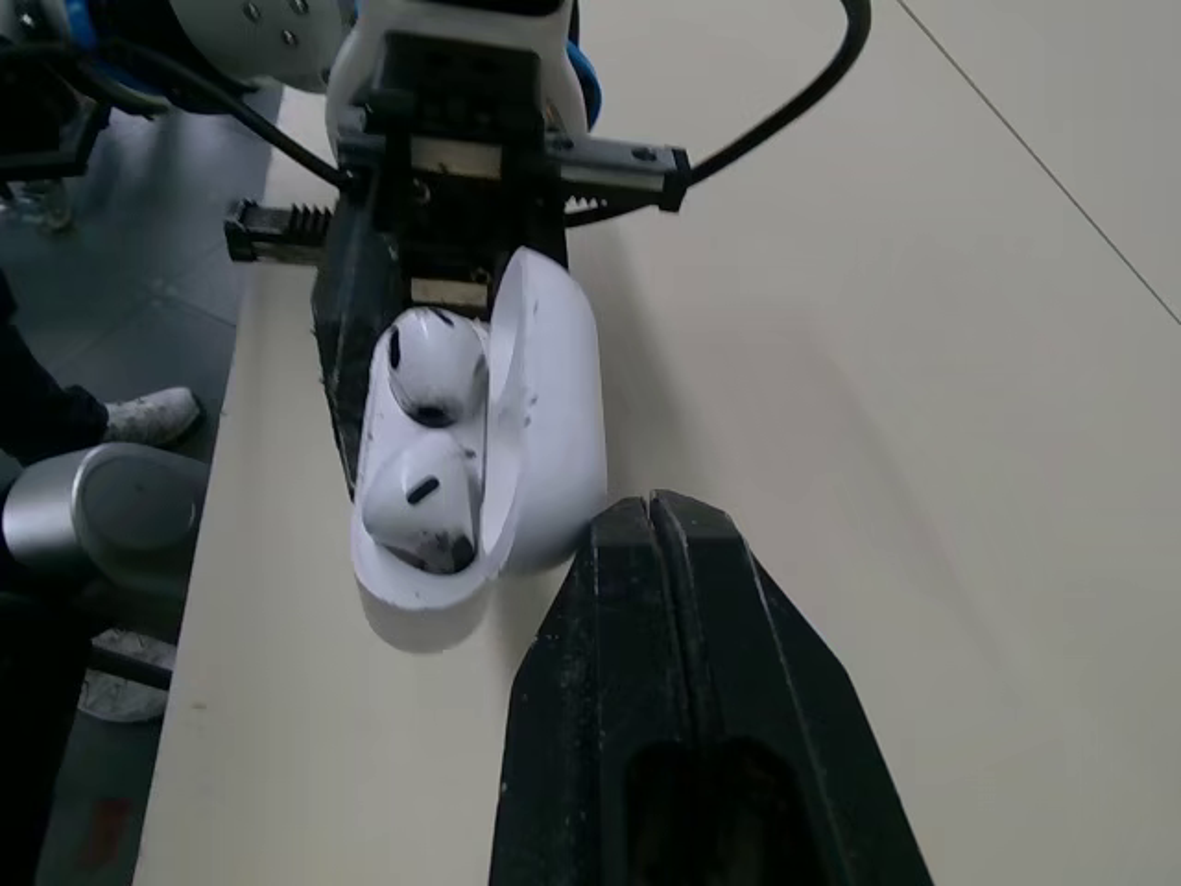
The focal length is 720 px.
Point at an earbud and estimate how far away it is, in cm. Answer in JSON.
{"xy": [419, 497], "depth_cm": 8.7}
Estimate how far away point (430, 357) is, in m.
0.09
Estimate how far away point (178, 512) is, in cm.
37.6
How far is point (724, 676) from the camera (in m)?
0.06
